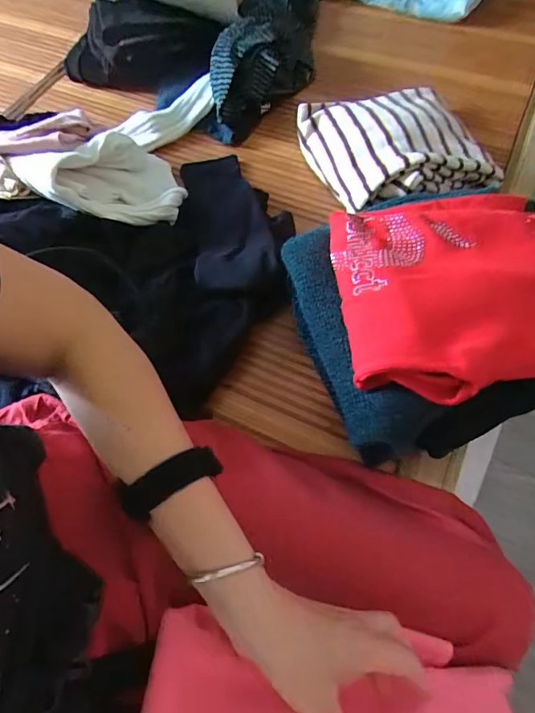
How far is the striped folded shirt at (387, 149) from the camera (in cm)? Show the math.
Edge pixels: (298, 106), (501, 183)
Real size ≈ 32.0 cm
Apparent size = √((501 - 298)² + (183 - 106)²) = 217 px
Focal length ≈ 450 px
Distance from the camera = focal length · real size / apparent size = 450 · 32.0 / 217 = 66.4 cm
